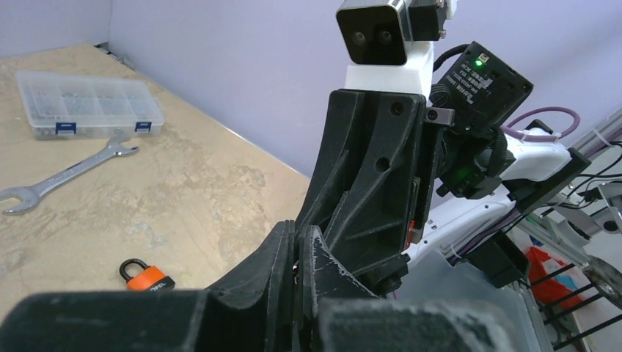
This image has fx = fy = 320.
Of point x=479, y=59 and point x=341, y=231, point x=341, y=231 is lower.
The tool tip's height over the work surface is 34.9 cm.
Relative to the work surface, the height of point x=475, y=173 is 36.0 cm.
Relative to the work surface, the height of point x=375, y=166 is 37.3 cm.
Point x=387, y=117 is 39.4 cm above the work surface.
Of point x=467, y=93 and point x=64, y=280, point x=64, y=280 is lower.
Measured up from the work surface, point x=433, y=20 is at 44.4 cm.
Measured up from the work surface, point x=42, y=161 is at 0.0 cm.
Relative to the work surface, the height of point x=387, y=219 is 34.6 cm.
